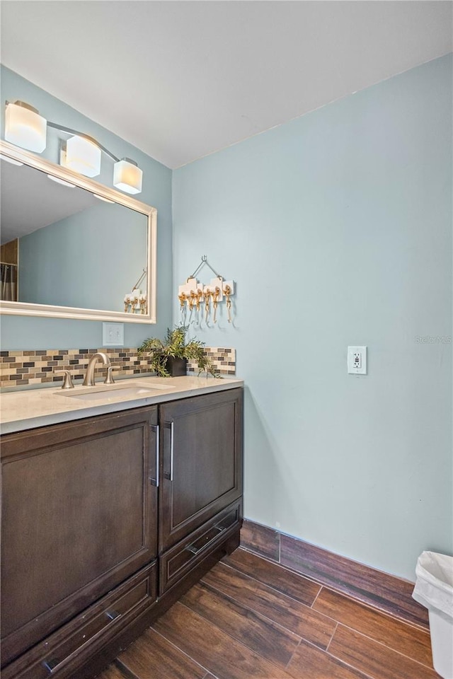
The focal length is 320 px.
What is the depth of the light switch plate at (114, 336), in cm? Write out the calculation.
Endpoints: (113, 322), (113, 347)
Real span ≈ 13.3 cm
Apparent span = 347 - 322 = 25 px
Depth = focal length * real span / apparent span = 320 * 13.3 / 25 = 170.2 cm
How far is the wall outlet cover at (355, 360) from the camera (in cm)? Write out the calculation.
Endpoints: (357, 346), (357, 375)
Real span ≈ 12.8 cm
Apparent span = 375 - 346 = 29 px
Depth = focal length * real span / apparent span = 320 * 12.8 / 29 = 141.2 cm
